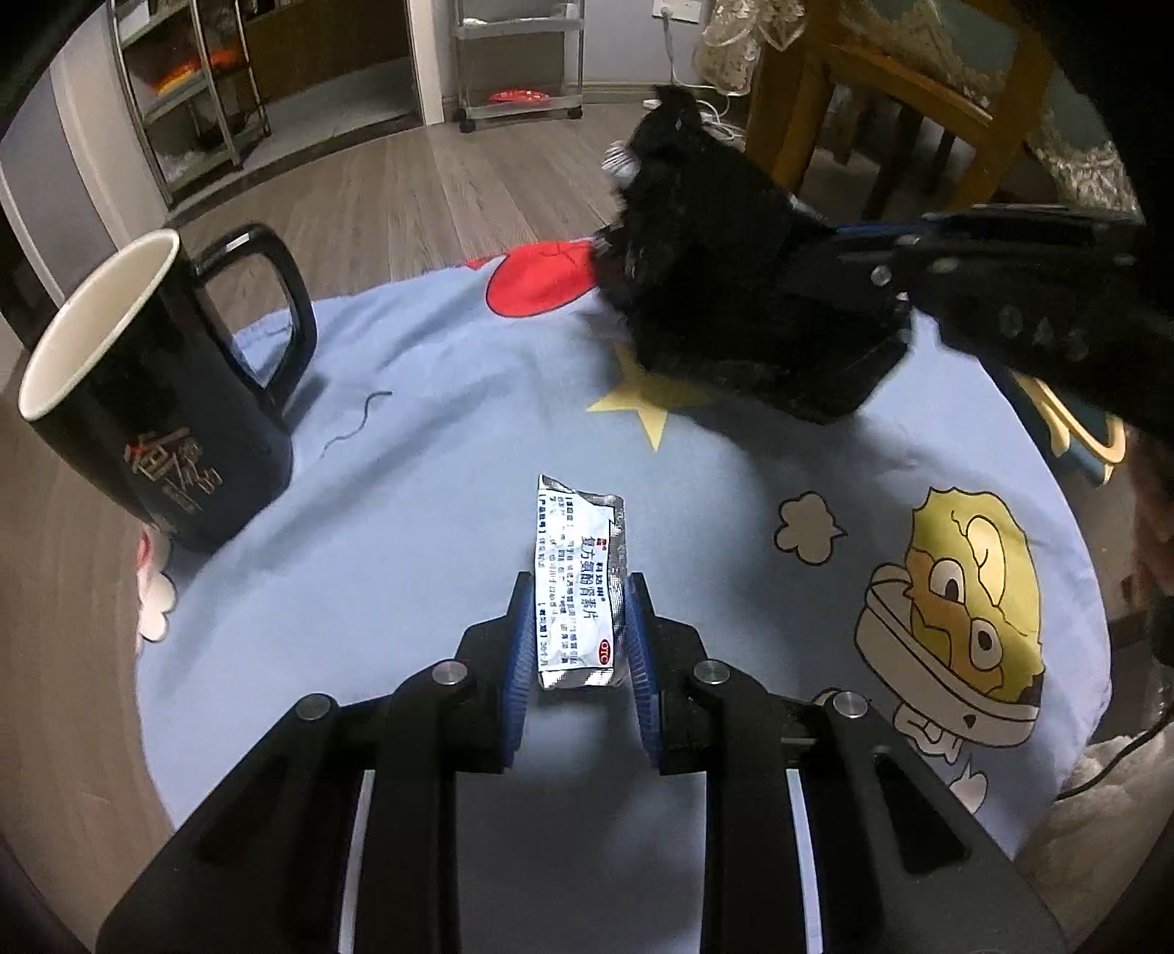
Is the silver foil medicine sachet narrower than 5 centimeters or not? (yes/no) Yes.
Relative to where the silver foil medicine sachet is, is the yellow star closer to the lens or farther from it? farther
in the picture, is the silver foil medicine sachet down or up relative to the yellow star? down
